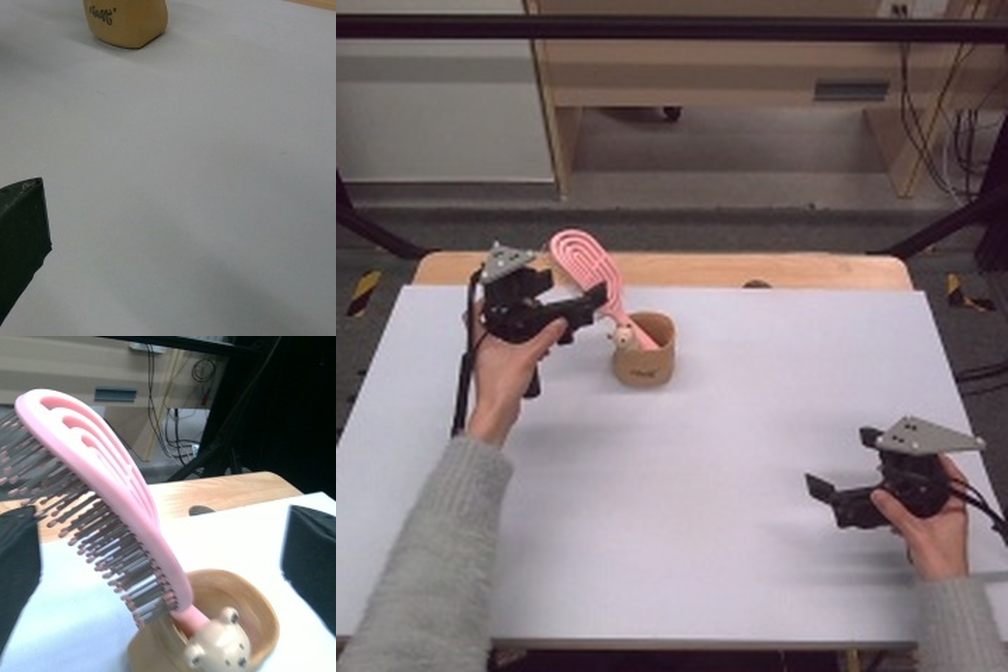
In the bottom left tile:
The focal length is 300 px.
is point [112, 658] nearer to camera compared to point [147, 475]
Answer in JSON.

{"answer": true}

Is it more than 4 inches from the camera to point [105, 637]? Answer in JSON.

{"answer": true}

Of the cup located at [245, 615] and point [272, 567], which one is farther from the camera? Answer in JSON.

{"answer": "point [272, 567]"}

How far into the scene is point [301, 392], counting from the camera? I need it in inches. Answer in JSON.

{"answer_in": 54}

